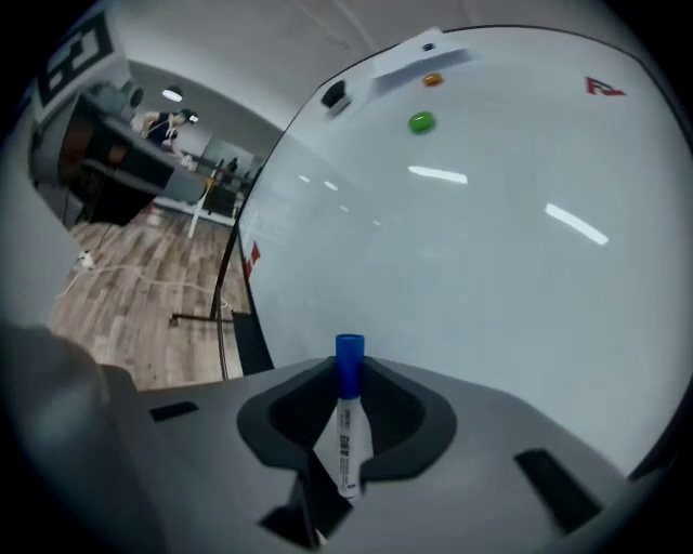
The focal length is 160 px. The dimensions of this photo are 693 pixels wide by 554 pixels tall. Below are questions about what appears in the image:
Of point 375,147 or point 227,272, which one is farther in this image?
point 227,272

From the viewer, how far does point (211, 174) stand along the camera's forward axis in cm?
245.3

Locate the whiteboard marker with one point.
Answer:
(348,433)

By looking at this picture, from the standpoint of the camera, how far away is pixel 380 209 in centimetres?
15.4

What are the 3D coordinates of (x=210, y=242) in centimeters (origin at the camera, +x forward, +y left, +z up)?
(209.3, 220.6, 53.8)

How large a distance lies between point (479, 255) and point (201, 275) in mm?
2209

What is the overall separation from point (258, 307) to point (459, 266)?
35.1 centimetres

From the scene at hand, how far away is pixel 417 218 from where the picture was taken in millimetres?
127

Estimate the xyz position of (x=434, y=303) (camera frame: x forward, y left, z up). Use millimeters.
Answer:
(106, -59, -19)

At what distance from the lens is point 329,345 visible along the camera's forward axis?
0.162 m

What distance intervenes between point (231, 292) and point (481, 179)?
6.617 ft

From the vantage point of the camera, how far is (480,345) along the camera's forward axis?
81 mm

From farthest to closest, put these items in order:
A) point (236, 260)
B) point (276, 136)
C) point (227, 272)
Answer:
1. point (276, 136)
2. point (236, 260)
3. point (227, 272)

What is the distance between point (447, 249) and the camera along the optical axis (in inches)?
4.21

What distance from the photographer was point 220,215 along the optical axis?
9.838 ft

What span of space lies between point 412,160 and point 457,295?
138mm

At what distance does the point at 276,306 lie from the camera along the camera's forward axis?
25.7cm
